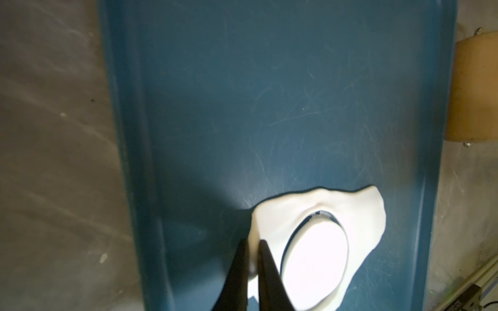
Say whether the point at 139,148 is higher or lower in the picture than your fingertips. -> Higher
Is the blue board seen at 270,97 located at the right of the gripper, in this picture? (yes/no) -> Yes
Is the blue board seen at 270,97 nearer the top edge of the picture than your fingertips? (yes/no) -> Yes
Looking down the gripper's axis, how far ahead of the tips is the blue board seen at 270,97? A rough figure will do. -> 0.04 m
